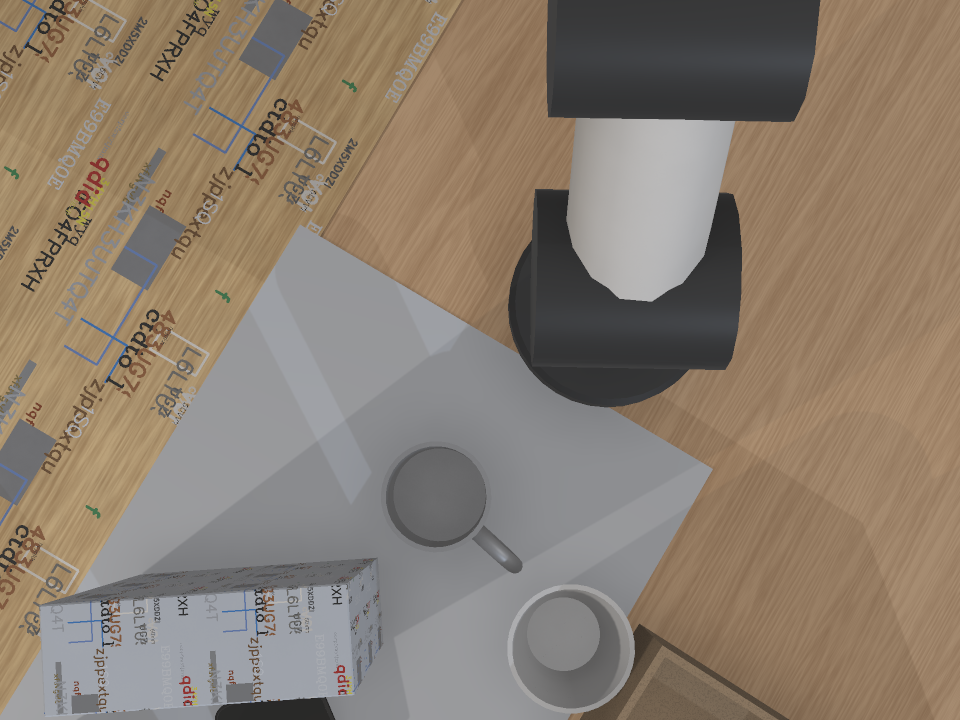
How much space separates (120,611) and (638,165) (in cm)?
34.1

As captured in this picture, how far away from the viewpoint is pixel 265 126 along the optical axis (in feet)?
5.875

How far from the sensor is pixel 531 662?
0.922 m

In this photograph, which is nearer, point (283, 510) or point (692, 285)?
point (692, 285)

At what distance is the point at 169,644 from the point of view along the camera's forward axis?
0.728 m

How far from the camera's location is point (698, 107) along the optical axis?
2.071 ft

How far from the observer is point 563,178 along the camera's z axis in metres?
0.972

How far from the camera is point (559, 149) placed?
97.3 centimetres

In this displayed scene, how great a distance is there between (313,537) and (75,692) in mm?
250

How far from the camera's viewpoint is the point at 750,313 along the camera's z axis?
96.5cm

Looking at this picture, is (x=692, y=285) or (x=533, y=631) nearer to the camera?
(x=692, y=285)

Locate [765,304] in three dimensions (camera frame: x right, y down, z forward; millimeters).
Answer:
(191, -37, 965)

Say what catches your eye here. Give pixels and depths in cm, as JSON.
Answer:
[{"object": "box", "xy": [212, 638], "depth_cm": 72.8}]

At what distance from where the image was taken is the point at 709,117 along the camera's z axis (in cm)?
64.0

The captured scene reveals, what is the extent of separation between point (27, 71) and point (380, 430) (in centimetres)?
105.6

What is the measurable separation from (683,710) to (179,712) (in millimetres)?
329

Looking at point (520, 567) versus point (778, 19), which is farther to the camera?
point (520, 567)

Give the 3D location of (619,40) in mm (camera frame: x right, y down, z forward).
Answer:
(58, -133, 603)
